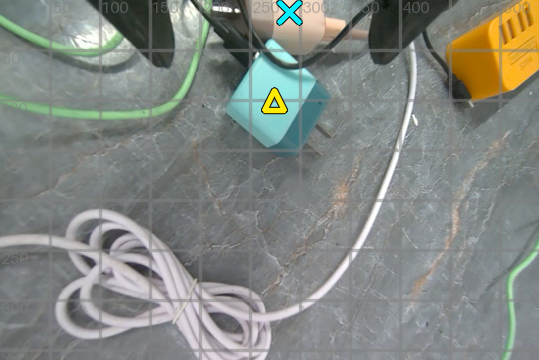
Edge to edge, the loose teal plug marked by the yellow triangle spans 4.5 cm.
